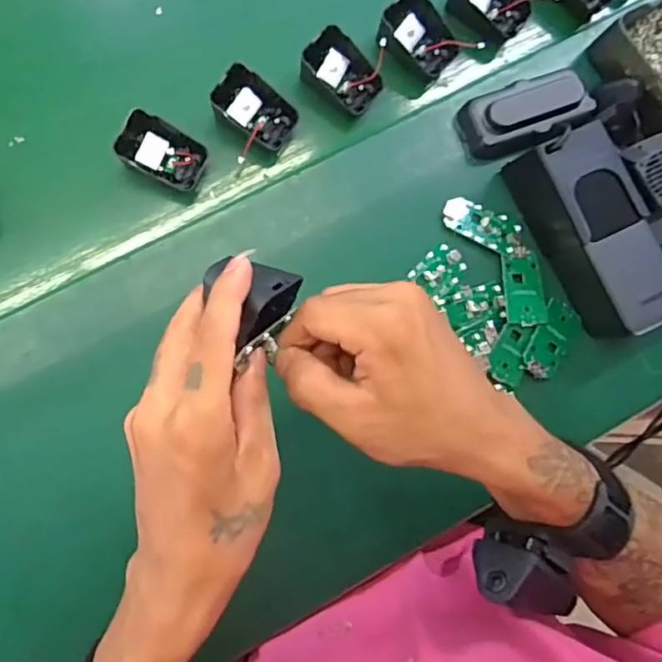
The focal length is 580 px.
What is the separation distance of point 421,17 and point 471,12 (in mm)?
49

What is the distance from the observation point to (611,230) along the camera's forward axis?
46.1 cm

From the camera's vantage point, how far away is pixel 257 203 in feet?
1.494

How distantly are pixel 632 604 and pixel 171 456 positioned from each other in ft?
0.933

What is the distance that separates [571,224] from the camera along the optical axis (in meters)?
0.458

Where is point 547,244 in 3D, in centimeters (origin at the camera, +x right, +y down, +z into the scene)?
(17.0, -7.4, 49.7)

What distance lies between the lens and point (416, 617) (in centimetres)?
38.2

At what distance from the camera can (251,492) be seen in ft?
0.882

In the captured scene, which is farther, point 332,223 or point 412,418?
point 332,223

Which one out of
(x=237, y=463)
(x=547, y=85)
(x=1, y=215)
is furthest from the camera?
(x=547, y=85)

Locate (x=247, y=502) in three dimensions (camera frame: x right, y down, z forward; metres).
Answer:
(-0.040, 0.075, 0.267)

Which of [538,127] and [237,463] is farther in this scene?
[538,127]

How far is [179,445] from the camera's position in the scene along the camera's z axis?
0.799 ft

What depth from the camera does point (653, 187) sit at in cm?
46.9

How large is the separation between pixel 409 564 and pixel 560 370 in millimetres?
192

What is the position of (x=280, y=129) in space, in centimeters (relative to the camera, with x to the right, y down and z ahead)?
(-4.4, -16.9, 46.8)

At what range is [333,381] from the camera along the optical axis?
0.286m

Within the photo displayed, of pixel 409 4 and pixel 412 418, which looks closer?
pixel 412 418

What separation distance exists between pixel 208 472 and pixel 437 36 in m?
0.422

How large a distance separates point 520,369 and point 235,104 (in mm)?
310

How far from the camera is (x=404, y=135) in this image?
1.614ft

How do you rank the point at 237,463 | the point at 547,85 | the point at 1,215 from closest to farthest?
1. the point at 237,463
2. the point at 1,215
3. the point at 547,85

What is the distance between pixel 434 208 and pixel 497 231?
5.3 centimetres
